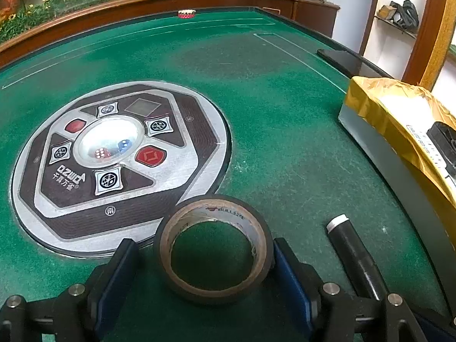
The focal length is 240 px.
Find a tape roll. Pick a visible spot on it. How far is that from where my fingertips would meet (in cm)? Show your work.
Where the fingertips would meet: pixel (202, 239), depth ≈ 13.1 cm
Tape roll: pixel (191, 212), depth ≈ 11.3 cm
Forward = object depth − fingertip depth = 11.3 − 13.1 = -1.8 cm
Right of the fingertips ≈ -0.5 cm
Down from the fingertips ≈ -1.8 cm
Total distance = √(forward² + right² + down²) = √((-1.8)² + (-0.5)² + (-1.8)²) = 2.6 cm
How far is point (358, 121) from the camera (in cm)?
14.7
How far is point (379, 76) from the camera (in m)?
0.24
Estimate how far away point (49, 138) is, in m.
0.17
